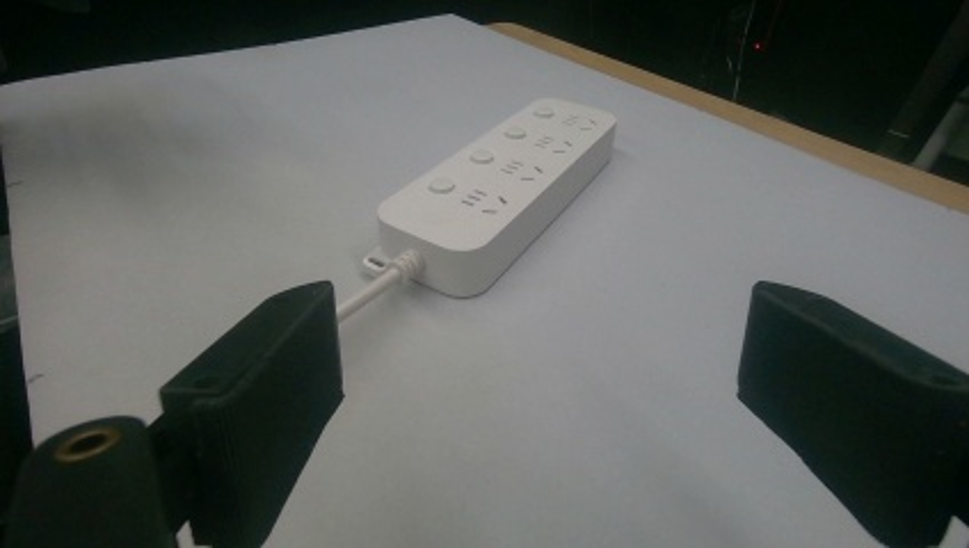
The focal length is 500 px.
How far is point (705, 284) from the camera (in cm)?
27.8
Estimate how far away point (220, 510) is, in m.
0.061
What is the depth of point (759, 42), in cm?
190.9
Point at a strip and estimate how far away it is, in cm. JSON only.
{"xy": [499, 192], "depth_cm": 28.1}
